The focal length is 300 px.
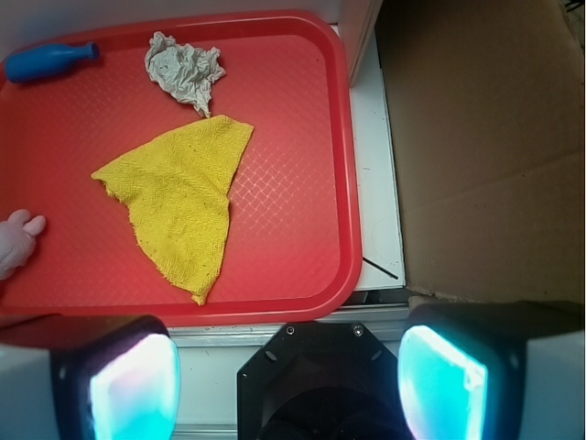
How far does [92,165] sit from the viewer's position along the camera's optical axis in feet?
0.987

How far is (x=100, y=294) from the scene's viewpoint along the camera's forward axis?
294 mm

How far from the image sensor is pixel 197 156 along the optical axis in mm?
292

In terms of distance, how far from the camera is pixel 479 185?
18.2 cm

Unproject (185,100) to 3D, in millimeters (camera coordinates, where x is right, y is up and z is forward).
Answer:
(-91, 122, 292)

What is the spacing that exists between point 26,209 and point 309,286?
0.297 m

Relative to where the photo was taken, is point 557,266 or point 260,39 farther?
point 260,39

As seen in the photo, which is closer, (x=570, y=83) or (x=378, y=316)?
(x=570, y=83)

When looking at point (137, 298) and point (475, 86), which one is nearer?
point (475, 86)

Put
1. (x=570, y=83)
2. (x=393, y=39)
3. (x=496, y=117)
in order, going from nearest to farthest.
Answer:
(x=570, y=83) < (x=496, y=117) < (x=393, y=39)

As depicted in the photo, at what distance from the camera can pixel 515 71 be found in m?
0.140

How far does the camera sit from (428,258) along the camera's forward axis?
25.5 centimetres

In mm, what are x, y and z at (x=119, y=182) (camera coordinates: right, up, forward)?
(-152, 40, 283)

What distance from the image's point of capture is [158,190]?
287mm

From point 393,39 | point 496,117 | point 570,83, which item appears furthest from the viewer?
point 393,39

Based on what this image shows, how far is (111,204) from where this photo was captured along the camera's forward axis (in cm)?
29.8

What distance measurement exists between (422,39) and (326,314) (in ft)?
0.800

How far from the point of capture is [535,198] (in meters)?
0.139

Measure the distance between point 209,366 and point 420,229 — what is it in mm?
236

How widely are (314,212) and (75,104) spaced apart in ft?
0.910

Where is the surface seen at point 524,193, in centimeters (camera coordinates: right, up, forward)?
(12.6, 1.6, 14.6)

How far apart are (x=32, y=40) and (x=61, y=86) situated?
2.33 inches

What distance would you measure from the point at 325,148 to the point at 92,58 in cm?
25.9
